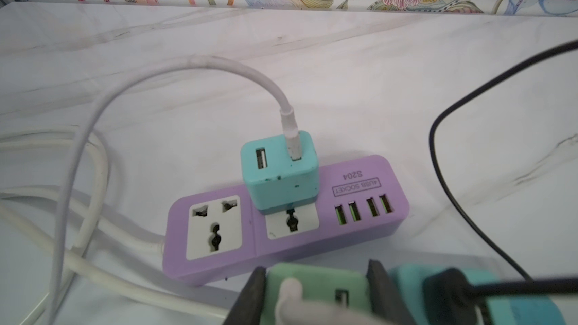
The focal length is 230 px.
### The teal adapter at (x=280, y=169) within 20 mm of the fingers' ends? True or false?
false

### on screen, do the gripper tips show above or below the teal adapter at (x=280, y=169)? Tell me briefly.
The gripper tips appear below the teal adapter at (x=280, y=169) in the shot.

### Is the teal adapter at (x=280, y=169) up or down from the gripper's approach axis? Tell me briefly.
Move the gripper up.

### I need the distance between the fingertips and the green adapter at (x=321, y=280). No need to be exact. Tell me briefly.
I estimate 13 mm.

